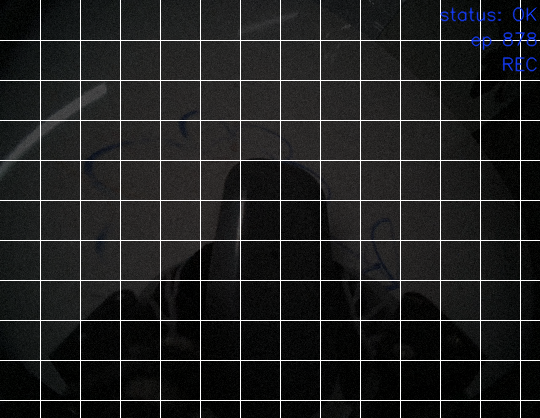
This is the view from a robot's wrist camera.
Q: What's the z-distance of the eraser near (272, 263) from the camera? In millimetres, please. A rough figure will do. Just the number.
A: 86
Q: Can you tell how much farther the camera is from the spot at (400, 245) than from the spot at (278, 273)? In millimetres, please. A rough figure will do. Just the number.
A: 87
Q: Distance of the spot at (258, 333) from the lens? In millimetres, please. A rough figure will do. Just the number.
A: 72
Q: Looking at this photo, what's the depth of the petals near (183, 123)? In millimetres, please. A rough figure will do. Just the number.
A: 140
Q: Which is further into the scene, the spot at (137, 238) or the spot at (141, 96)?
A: spot at (141, 96)
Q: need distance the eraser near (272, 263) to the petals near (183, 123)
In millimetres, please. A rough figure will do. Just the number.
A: 117
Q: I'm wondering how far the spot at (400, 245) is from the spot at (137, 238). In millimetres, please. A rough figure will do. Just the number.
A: 198
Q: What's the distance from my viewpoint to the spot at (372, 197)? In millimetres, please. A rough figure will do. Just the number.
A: 184
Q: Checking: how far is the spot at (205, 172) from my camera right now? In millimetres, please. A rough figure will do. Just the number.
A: 131
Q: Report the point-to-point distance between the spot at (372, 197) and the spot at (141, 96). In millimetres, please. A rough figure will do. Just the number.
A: 209
